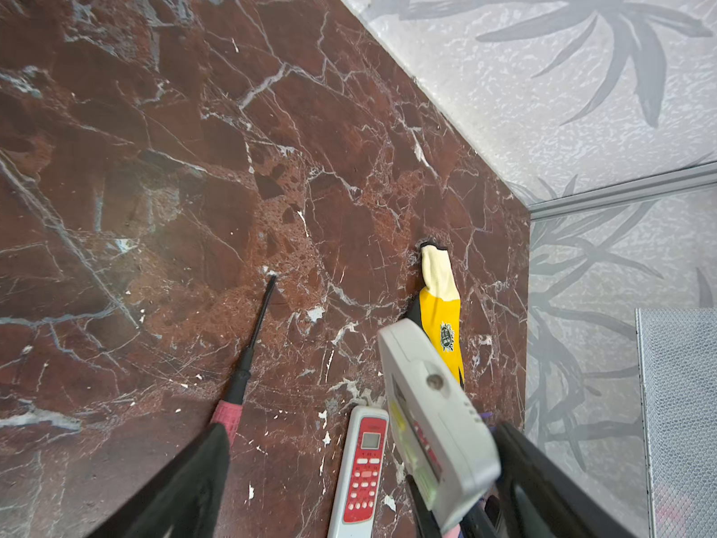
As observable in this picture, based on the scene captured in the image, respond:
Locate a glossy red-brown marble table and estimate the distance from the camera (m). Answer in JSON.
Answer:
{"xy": [117, 186], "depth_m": 0.222}

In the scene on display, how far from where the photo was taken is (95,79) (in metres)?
0.22

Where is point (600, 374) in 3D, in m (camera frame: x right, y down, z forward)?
(0.495, 0.202, 0.615)

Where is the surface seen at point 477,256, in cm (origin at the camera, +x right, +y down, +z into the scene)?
(22.2, -2.1, 56.3)

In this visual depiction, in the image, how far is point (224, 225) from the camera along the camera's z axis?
0.27 m

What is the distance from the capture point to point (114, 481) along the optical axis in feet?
0.68

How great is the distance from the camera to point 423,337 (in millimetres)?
108

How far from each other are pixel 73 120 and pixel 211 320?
16.2 cm

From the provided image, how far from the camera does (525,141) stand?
1.983 feet

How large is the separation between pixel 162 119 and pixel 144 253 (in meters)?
0.10

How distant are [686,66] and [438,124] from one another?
0.34 m

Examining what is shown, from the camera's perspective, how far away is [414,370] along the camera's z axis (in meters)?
0.10

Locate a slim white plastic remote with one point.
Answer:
(438, 419)

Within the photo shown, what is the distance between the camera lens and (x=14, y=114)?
191 millimetres

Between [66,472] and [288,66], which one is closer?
[66,472]

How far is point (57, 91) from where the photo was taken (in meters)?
0.21

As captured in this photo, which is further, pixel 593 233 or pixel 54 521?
pixel 593 233

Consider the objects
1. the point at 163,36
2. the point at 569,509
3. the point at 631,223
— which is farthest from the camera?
the point at 631,223

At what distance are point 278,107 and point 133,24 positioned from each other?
0.12 metres
